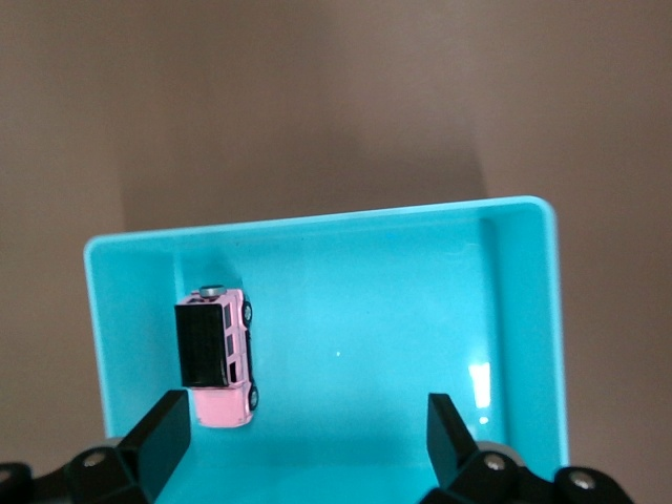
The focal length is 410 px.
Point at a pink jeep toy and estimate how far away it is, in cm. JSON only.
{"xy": [213, 317], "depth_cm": 31.4}
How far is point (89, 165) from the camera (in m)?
0.38
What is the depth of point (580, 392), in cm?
34.0
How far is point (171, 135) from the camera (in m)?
0.37
